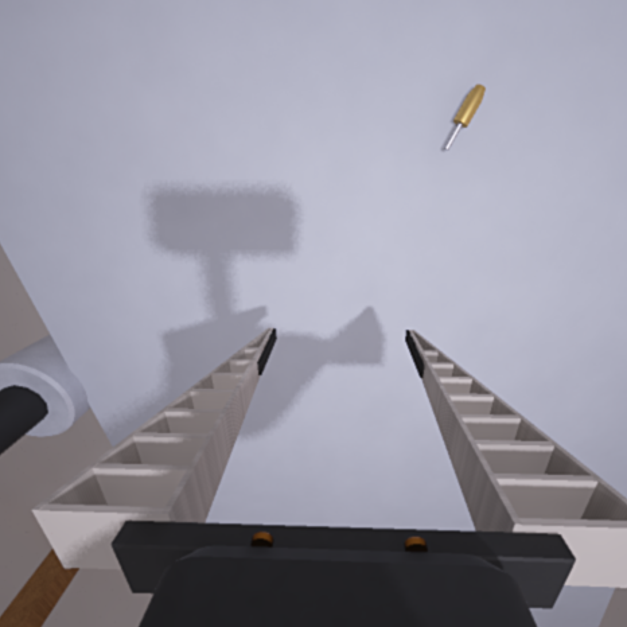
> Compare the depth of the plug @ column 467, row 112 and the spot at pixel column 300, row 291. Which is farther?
The spot at pixel column 300, row 291 is more distant.
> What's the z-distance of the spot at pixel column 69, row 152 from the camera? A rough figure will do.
I'd say 23 cm.
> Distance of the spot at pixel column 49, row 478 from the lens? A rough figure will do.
I'd estimate 170 cm.
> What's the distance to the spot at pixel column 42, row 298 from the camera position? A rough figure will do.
Approximately 29 cm.
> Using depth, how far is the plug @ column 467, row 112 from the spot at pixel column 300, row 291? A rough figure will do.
It's about 18 cm.
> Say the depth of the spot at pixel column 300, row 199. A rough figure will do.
The camera is 23 cm from the spot at pixel column 300, row 199.
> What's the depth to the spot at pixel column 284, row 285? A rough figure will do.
I'd estimate 27 cm.
